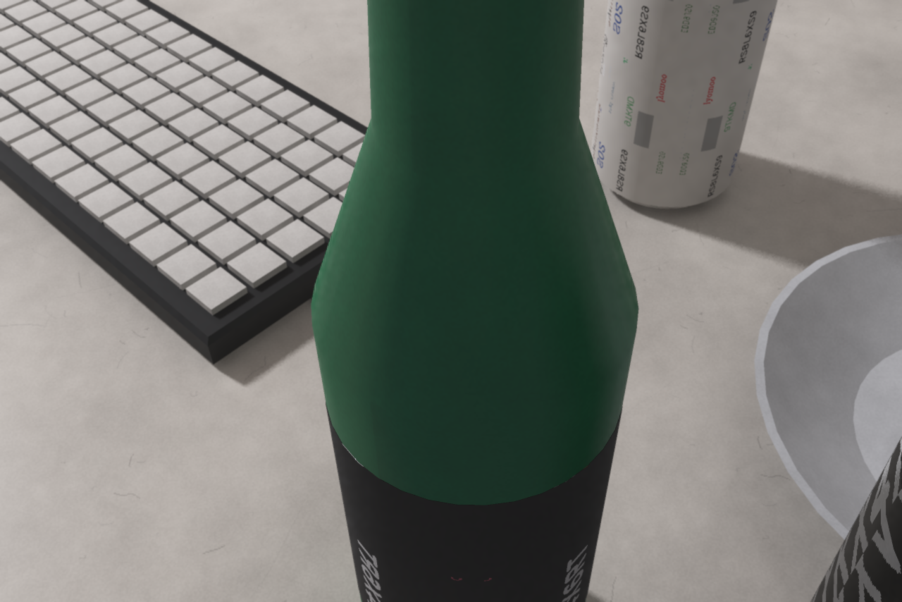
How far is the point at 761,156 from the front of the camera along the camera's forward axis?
0.43 m

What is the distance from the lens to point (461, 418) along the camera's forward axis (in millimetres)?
151

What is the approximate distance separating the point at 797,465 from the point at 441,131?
200 millimetres

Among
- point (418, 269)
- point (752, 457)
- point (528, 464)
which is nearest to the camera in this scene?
point (418, 269)

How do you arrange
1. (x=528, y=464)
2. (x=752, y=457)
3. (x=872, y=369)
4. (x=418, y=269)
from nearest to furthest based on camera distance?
(x=418, y=269) < (x=528, y=464) < (x=752, y=457) < (x=872, y=369)

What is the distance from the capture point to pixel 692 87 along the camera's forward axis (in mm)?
352

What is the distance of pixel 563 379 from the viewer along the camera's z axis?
15.1 cm

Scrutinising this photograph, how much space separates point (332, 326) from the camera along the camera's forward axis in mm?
159

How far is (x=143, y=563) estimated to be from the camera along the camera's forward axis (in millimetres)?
288

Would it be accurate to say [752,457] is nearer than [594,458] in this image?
No

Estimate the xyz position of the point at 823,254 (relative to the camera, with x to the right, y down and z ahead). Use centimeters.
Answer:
(15.2, -1.9, 38.0)

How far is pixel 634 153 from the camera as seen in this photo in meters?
0.38

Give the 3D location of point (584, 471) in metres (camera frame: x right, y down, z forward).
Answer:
(0.025, 0.032, 0.174)

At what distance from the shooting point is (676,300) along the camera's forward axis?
363 mm

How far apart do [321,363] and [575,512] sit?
5.8 cm

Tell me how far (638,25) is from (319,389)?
17.7cm

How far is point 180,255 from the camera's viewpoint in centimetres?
36.0

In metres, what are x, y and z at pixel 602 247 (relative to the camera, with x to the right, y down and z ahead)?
(0.024, -0.009, 0.151)

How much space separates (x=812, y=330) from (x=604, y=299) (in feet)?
0.67

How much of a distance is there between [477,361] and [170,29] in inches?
15.58

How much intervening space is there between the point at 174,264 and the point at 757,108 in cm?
28.4

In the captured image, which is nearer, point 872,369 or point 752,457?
point 752,457

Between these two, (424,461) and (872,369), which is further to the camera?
(872,369)
